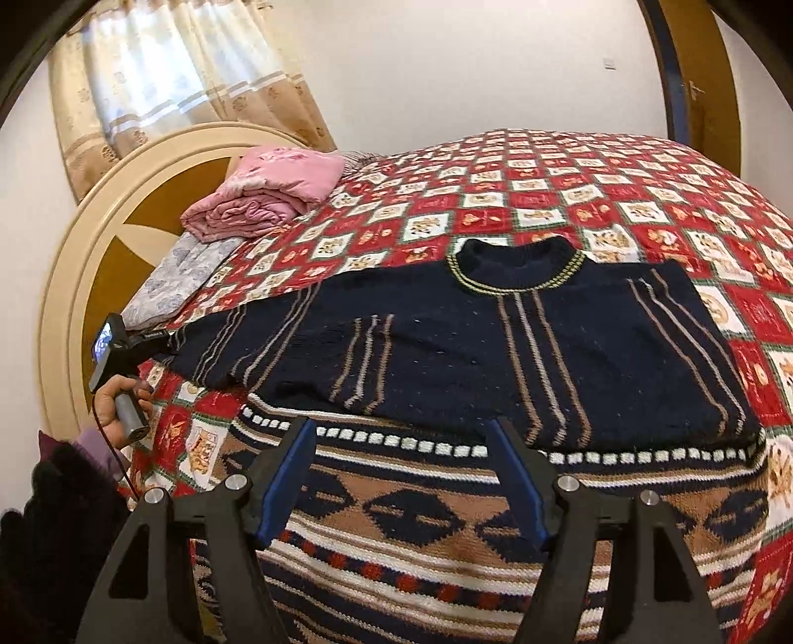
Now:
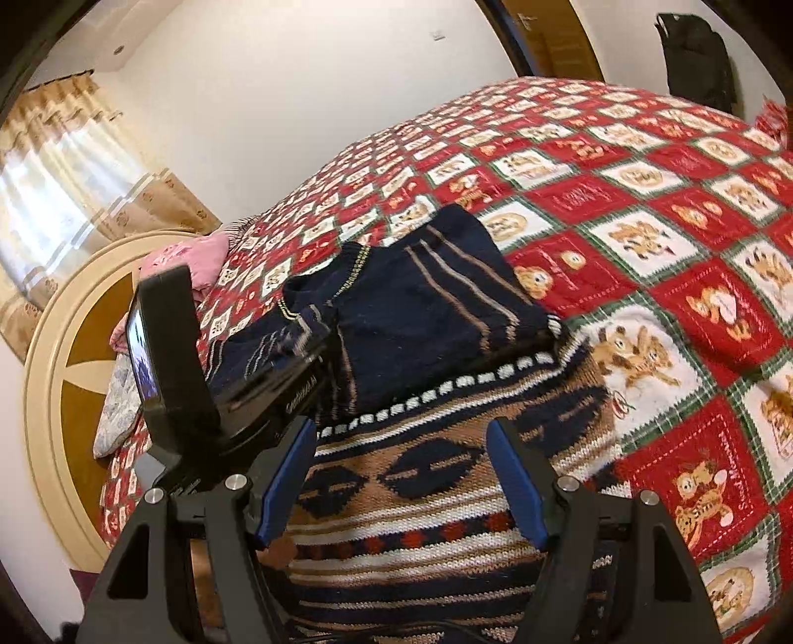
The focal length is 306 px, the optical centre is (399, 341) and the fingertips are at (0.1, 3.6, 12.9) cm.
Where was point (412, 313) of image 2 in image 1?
[645, 359]
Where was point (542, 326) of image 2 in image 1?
[756, 430]
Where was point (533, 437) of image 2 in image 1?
[728, 520]
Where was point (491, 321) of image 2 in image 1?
[727, 407]
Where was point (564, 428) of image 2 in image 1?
[746, 519]
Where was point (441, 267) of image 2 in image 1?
[674, 324]
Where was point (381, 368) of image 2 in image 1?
[619, 407]
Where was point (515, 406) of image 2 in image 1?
[724, 490]
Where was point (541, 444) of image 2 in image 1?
[733, 528]
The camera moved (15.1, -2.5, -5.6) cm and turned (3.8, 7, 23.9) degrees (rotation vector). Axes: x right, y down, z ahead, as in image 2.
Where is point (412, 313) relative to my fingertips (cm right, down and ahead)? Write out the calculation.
Match in image 1: (645, 359)
Lens distortion: too large to triangulate
Depth by eye ≈ 25.8 cm
Right of the camera = (x - centre x) × depth / focal length = (412 - 399) × 25.8 / 306 = 1.1 cm
Down from the camera = (y - centre y) × depth / focal length = (313 - 341) × 25.8 / 306 = -2.4 cm
From the fingertips = (right, down, depth) - fingertips = (1.1, -2.4, 25.8) - (0.1, 3.6, 12.9) = (1.0, -6.0, 12.9) cm
Between the fingers? no
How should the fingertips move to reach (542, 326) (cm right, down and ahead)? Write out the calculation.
Match in image 1: (756, 430)
Lens distortion: too large to triangulate
Depth by eye ≈ 17.0 cm
Right of the camera ≈ 8.6 cm
Down from the camera ≈ -0.9 cm
From the fingertips = (right, down, depth) - fingertips = (8.6, -0.9, 17.0) - (0.1, 3.6, 12.9) = (8.5, -4.5, 4.1) cm
Between the fingers? no
